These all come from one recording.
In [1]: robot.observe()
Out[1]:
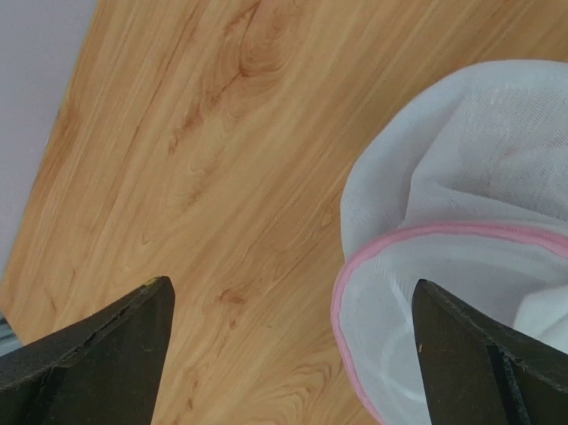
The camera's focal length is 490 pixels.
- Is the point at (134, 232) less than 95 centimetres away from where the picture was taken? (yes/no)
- yes
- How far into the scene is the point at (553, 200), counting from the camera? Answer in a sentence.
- In this image, the depth of the point at (553, 200) is roughly 19.8 centimetres.
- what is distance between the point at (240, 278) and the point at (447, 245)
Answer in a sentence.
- The 3D distance between the point at (240, 278) and the point at (447, 245) comes to 18.8 centimetres.
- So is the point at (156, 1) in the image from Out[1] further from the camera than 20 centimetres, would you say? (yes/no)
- yes
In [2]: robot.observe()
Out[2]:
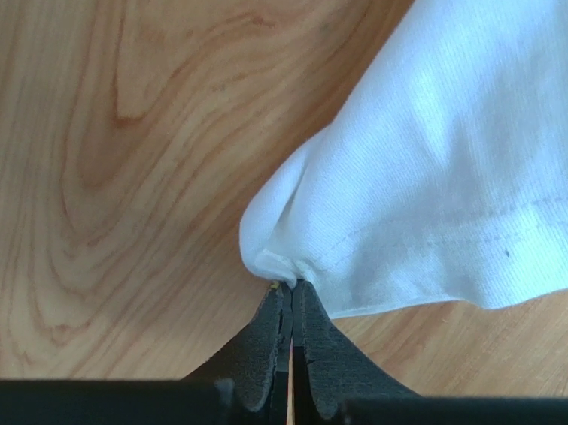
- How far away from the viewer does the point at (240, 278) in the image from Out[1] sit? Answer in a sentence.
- The picture puts the point at (240, 278) in the image from Out[1] at a depth of 35.0 centimetres.
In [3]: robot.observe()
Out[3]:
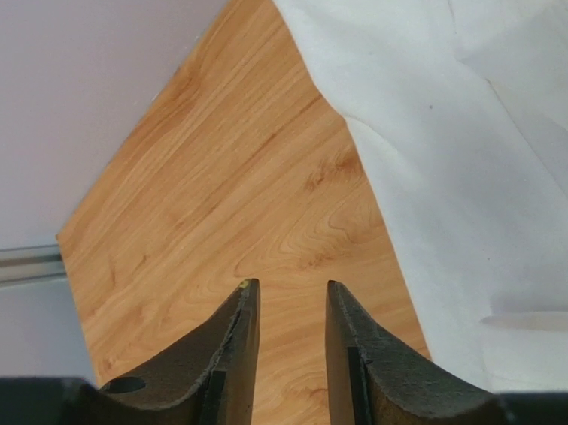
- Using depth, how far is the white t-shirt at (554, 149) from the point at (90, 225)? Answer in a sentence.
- The segment joining the white t-shirt at (554, 149) and the point at (90, 225) has a length of 39.6 centimetres.
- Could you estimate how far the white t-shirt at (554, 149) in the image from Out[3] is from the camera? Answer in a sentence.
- Relative to the camera, the white t-shirt at (554, 149) in the image from Out[3] sits at a depth of 17.9 centimetres.
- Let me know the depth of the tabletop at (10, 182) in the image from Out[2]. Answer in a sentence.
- The picture puts the tabletop at (10, 182) in the image from Out[2] at a depth of 12.9 centimetres.
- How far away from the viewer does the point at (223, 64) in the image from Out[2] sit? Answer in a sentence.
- The depth of the point at (223, 64) in the image from Out[2] is 12.0 centimetres.
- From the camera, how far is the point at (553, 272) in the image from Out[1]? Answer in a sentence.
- The camera's distance to the point at (553, 272) in the image from Out[1] comes out to 17.5 centimetres.
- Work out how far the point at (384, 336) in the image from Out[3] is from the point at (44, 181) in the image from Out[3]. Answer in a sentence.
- The actual distance between the point at (384, 336) in the image from Out[3] and the point at (44, 181) in the image from Out[3] is close to 39.1 centimetres.
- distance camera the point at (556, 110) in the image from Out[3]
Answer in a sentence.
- From the look of it, the point at (556, 110) in the image from Out[3] is 17.8 centimetres from the camera.
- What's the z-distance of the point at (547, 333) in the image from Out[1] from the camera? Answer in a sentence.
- From the look of it, the point at (547, 333) in the image from Out[1] is 17.3 centimetres from the camera.
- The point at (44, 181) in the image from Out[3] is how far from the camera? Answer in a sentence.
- The camera sees the point at (44, 181) in the image from Out[3] at a depth of 41.5 centimetres.
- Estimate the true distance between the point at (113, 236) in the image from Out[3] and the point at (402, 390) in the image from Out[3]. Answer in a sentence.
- The point at (402, 390) in the image from Out[3] lies at a distance from the point at (113, 236) in the image from Out[3] of about 39.5 centimetres.
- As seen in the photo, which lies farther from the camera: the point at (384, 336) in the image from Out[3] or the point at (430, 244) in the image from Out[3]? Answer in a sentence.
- Between the point at (430, 244) in the image from Out[3] and the point at (384, 336) in the image from Out[3], the one that lies farther from the camera is the point at (430, 244) in the image from Out[3].
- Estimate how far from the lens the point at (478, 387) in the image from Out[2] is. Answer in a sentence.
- The point at (478, 387) in the image from Out[2] sits 18.2 centimetres from the camera.
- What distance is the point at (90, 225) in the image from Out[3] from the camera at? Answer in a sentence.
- The point at (90, 225) in the image from Out[3] is at a depth of 45.7 centimetres.
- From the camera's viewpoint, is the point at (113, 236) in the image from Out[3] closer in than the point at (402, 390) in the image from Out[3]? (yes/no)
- no
